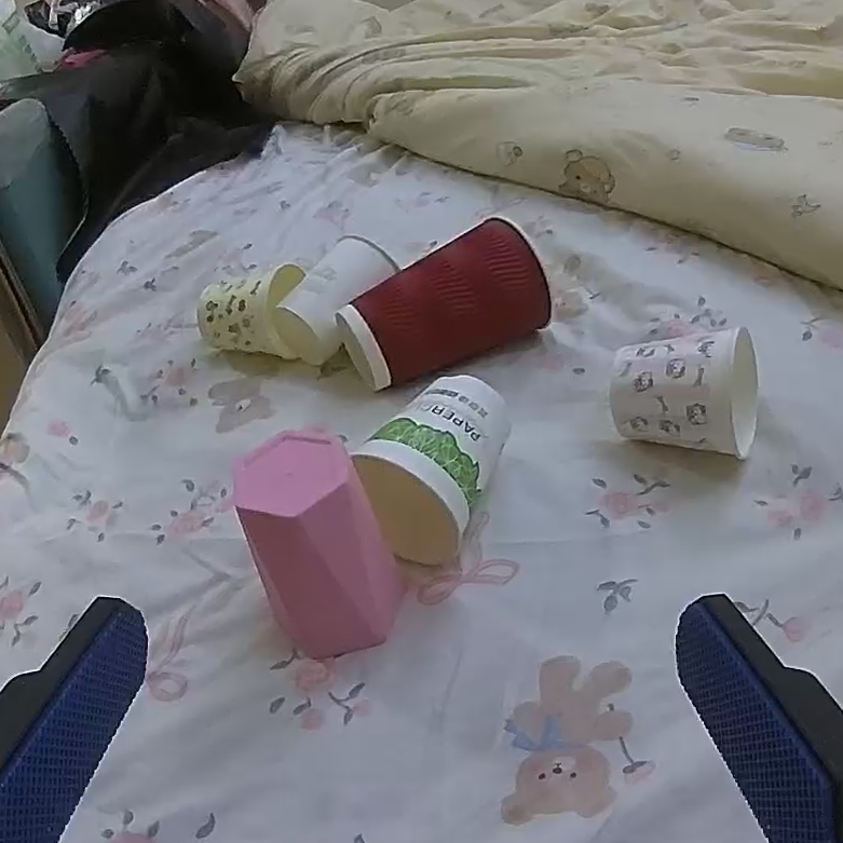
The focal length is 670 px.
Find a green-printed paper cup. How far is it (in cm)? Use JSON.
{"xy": [438, 465], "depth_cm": 30.6}
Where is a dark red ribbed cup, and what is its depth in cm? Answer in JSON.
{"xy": [449, 314], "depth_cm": 41.4}
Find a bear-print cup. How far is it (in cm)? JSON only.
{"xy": [687, 390], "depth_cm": 31.4}
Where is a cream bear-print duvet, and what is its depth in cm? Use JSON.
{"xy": [816, 131], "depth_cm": 46.4}
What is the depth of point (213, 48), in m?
1.065
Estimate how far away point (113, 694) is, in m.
0.096
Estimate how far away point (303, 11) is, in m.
1.109
